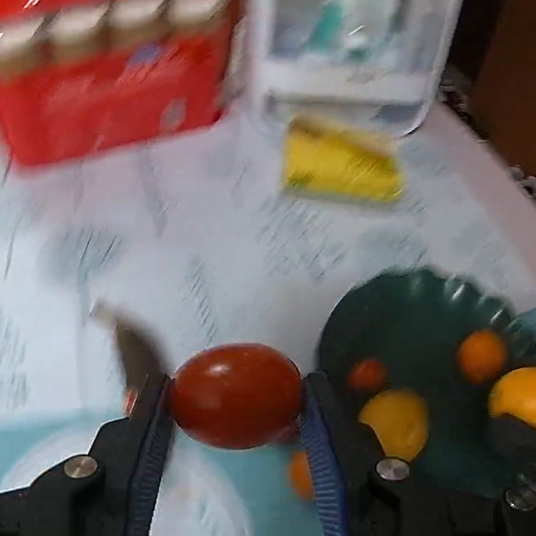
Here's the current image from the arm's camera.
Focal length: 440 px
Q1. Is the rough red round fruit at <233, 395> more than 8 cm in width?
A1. no

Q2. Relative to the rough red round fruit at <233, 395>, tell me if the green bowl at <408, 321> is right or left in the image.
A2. right

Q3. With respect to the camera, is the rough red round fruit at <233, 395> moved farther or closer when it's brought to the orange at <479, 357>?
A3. farther

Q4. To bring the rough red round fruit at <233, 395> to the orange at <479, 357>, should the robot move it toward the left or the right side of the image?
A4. right

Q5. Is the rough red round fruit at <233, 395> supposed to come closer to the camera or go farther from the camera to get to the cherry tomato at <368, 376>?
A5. farther

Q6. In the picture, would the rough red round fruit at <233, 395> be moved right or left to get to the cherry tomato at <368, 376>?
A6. right

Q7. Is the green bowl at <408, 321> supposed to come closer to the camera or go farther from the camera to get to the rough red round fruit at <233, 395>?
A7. closer

